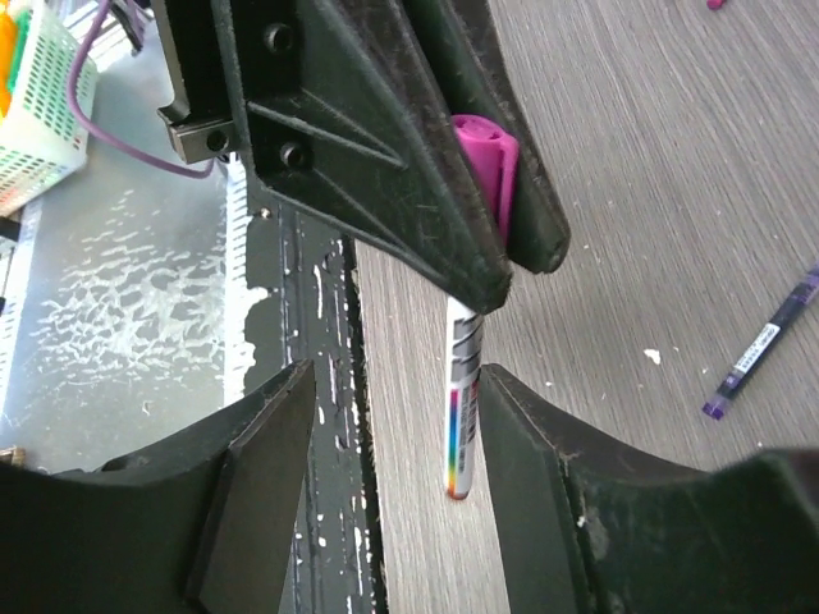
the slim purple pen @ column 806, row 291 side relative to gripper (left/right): right
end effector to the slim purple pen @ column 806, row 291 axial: 9.5 cm
